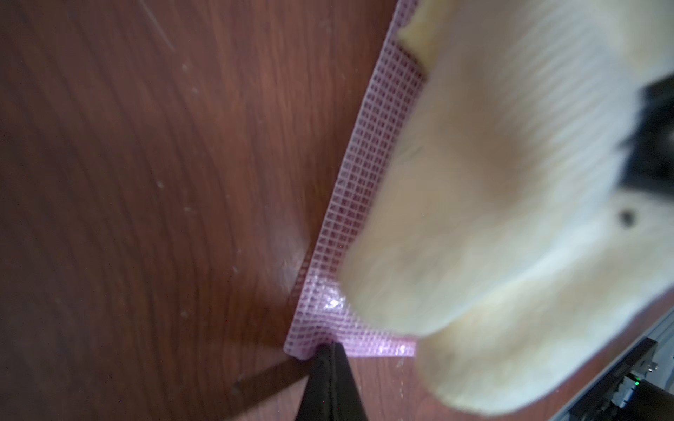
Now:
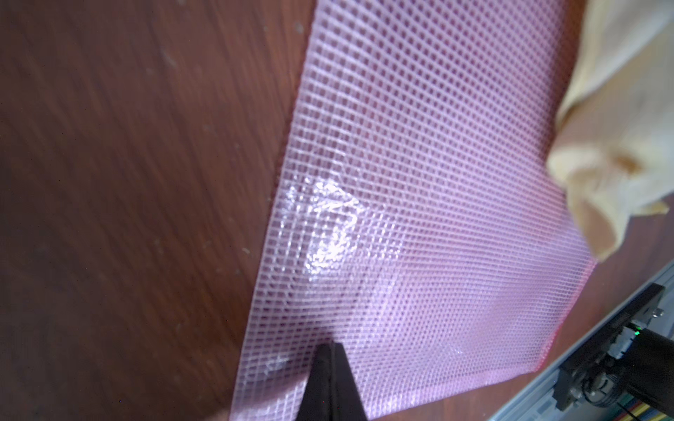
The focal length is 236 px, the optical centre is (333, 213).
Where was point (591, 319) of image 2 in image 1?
[598, 366]
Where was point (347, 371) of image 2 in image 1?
on the gripper
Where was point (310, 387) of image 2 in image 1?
on the gripper
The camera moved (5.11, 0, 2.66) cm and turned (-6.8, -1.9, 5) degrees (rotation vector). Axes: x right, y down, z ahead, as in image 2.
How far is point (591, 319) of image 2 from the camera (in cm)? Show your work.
In image 1: (598, 366)
Lens distortion: small, but non-square pixels can throw off triangulation
Estimated depth ≈ 23.1 cm
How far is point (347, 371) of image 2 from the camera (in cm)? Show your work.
In image 1: it moves with the camera, so can't triangulate
Estimated depth ≈ 7.6 cm
